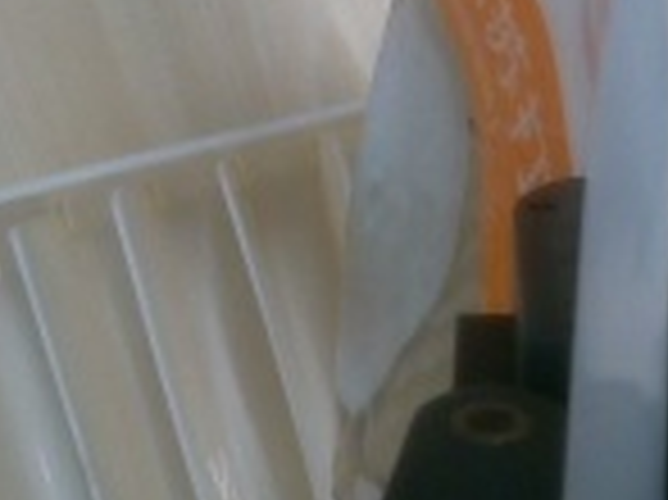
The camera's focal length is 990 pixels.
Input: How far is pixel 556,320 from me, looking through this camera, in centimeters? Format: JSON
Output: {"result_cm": 8.4}
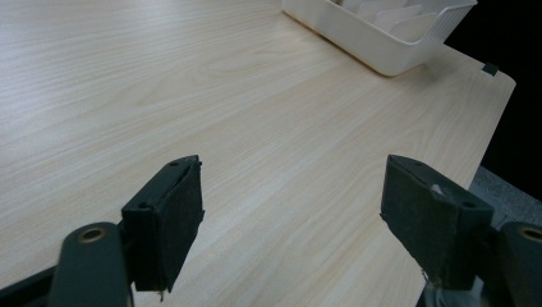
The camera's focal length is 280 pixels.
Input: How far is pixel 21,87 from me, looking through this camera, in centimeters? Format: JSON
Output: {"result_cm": 21.8}
